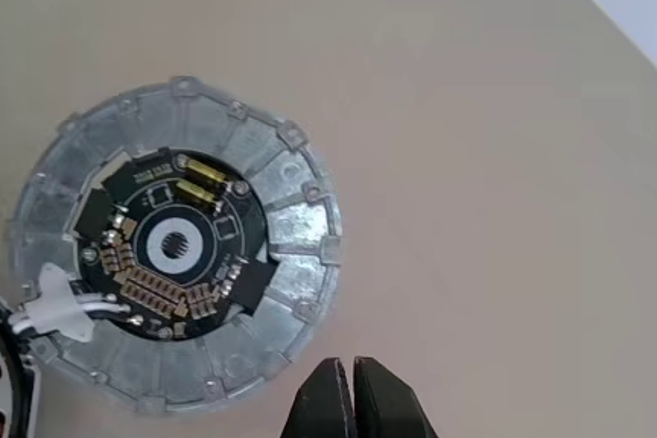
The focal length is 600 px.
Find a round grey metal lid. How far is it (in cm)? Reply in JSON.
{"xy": [169, 373], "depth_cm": 14.6}
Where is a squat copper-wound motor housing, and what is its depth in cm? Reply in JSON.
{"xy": [175, 222], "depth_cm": 15.2}
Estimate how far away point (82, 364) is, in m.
0.151
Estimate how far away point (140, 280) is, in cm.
15.1
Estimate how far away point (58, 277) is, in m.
0.153
